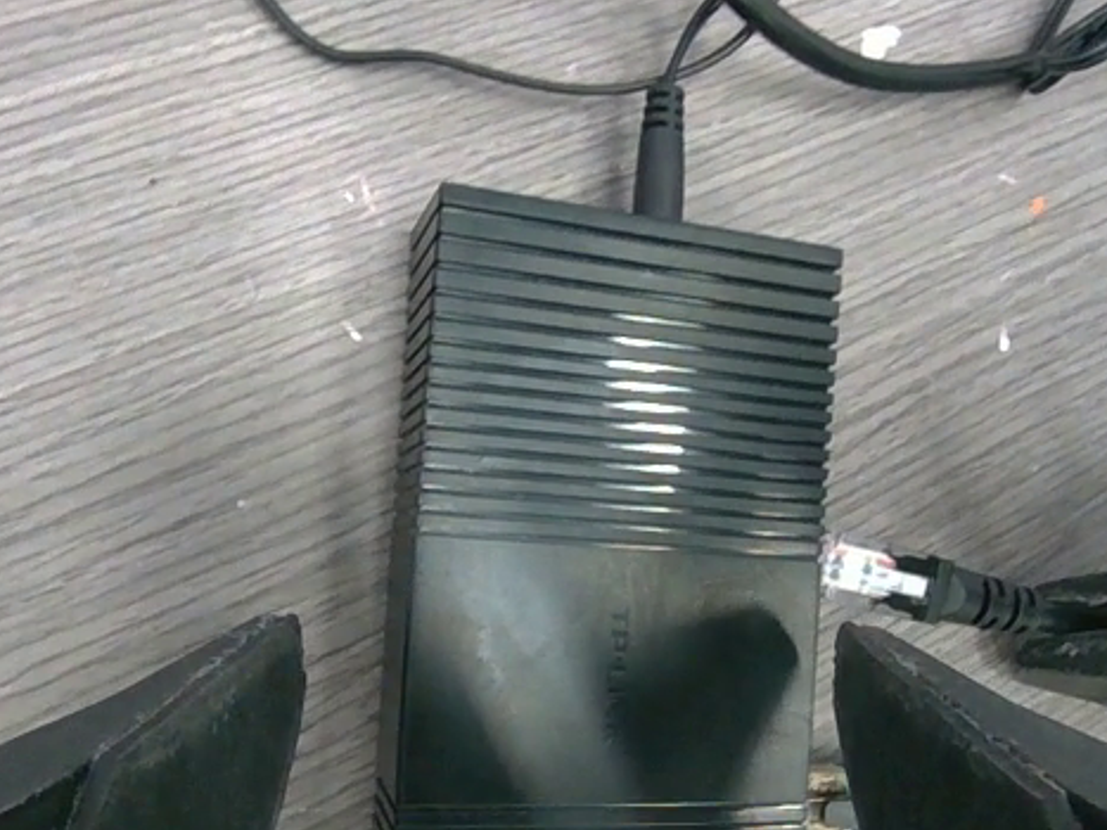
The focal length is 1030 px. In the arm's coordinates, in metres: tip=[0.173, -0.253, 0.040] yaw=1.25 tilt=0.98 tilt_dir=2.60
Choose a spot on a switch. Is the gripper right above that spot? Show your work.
Switch: pixel (610, 665)
Spot straight below the gripper: (565, 650)
Offset right in the image ≈ 0.007 m
Offset up in the image ≈ -0.002 m
Image right, in the arm's axes = (cos(yaw), sin(yaw)) = (cos(1.25), sin(1.25)) = (0.315, 0.949)
Image up, in the arm's axes = (-sin(yaw), cos(yaw)) = (-0.949, 0.315)
Move = offset right * image right + offset up * image up = 0.007 * (0.315, 0.949) + (-0.002) * (-0.949, 0.315) = (0.004, 0.006) m
New position = tip + move = (0.173, -0.253) + (0.004, 0.006) = (0.177, -0.247) m
Length of the move = sqrt(0.004^2 + 0.006^2) = 0.007 m
Lined up (within 0.02 m)? 0.007 < 0.02, so yes
